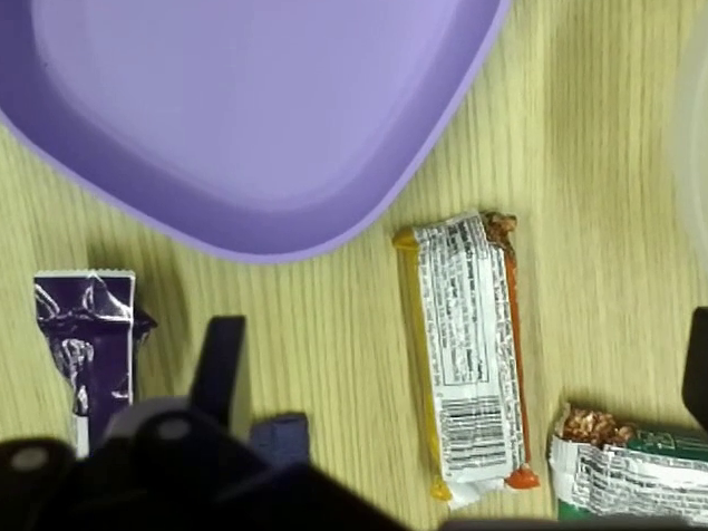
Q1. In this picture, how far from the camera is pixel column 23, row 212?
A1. 13.5 in

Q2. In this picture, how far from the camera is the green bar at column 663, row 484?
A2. 13.4 in

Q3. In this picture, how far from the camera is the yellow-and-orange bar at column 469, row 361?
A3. 12.9 in

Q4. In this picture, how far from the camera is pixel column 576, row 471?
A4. 14.0 in

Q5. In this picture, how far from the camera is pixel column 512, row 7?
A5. 12.5 in

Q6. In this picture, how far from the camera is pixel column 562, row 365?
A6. 14.0 in

